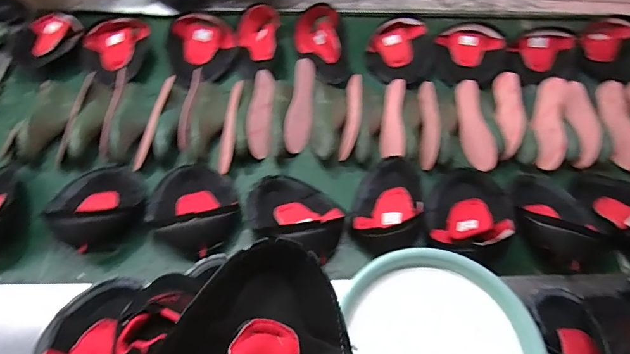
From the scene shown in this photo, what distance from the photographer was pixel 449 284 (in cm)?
65.0

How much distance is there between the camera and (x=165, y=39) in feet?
3.336

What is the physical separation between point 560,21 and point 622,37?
0.155 m

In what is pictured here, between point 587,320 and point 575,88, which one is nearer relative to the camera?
point 587,320

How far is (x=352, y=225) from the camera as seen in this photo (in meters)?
0.808

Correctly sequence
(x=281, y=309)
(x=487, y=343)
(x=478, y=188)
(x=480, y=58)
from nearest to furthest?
1. (x=281, y=309)
2. (x=487, y=343)
3. (x=478, y=188)
4. (x=480, y=58)

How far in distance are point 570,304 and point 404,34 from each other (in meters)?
0.728

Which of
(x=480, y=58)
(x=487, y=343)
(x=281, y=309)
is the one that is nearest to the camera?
(x=281, y=309)

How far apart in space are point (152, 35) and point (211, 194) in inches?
19.06

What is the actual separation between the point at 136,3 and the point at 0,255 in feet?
2.392

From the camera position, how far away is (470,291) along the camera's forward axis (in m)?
0.643

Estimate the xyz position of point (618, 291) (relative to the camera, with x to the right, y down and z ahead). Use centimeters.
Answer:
(55.6, 20.9, 72.2)

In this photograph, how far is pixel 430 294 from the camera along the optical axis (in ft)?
2.137

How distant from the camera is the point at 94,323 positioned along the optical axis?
2.148ft

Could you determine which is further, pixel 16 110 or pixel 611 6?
pixel 611 6

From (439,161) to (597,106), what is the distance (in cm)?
42.9

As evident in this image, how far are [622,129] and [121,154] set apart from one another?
111.8 cm

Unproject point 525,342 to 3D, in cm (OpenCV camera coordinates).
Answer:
(31.6, 24.9, 59.6)

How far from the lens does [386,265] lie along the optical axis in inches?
25.57

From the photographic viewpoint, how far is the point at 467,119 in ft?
2.956

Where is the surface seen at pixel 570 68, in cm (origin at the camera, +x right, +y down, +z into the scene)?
(64.2, -27.3, 98.4)

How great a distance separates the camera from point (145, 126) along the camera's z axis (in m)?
0.919

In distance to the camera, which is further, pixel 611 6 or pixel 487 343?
pixel 611 6
